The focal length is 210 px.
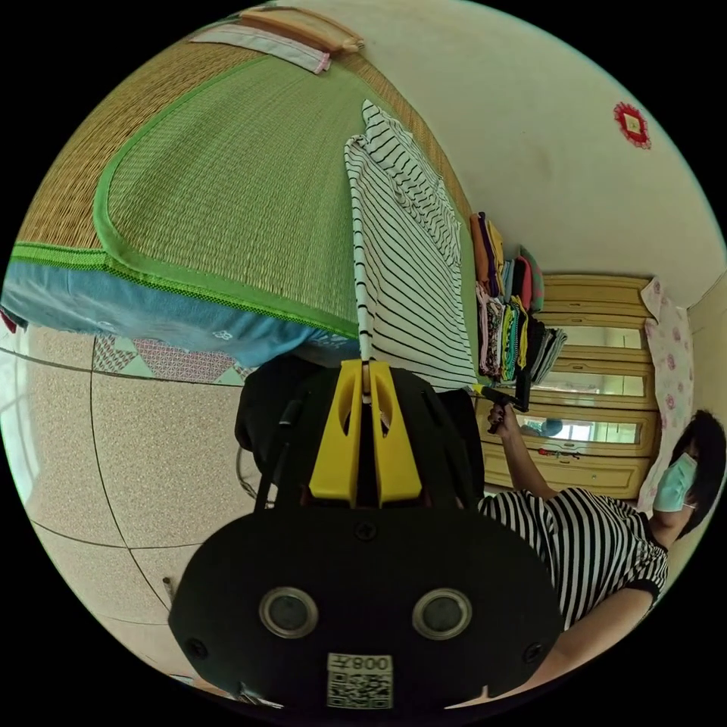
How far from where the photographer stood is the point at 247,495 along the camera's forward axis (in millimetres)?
905

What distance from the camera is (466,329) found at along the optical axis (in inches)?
40.72

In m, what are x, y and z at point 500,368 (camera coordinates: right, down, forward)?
(0.931, -0.007, 1.290)

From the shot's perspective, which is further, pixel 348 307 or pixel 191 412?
pixel 191 412

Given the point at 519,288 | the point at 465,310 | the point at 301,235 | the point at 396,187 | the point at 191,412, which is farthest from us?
the point at 519,288

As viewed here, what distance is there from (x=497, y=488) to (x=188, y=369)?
9.656ft

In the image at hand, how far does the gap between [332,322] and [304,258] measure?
0.107 metres

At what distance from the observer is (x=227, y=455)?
2.726ft

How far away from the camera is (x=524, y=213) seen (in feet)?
3.824

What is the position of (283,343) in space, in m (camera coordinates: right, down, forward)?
(-0.139, -0.044, 0.348)

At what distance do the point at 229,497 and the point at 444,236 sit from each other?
5.199 feet

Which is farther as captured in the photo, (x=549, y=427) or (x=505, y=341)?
(x=549, y=427)

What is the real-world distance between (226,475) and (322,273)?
3.364 ft

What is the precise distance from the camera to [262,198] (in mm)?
218

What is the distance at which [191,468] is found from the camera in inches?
27.28

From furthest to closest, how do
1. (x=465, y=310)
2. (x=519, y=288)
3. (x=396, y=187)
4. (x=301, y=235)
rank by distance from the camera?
(x=519, y=288), (x=465, y=310), (x=396, y=187), (x=301, y=235)

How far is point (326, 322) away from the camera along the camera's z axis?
31.6cm

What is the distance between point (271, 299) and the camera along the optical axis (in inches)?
9.77

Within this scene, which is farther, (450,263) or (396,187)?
(450,263)

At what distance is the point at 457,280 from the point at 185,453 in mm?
1444

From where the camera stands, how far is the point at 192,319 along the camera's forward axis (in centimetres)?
21.3

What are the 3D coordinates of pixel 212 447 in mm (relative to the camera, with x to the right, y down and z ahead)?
(-687, 353, 777)

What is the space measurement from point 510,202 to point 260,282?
1.950m
